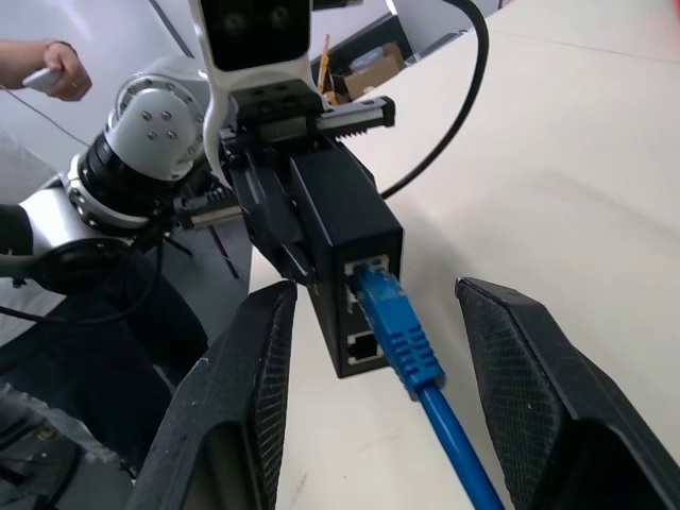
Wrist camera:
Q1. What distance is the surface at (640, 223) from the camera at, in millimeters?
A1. approximately 212 millimeters

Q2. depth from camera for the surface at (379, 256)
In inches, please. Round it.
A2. approximately 4 inches

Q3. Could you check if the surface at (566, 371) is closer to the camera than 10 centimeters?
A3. yes

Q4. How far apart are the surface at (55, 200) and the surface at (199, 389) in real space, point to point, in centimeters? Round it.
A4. approximately 26 centimeters

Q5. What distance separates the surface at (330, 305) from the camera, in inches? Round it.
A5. approximately 4 inches

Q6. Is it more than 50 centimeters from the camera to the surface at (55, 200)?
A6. no

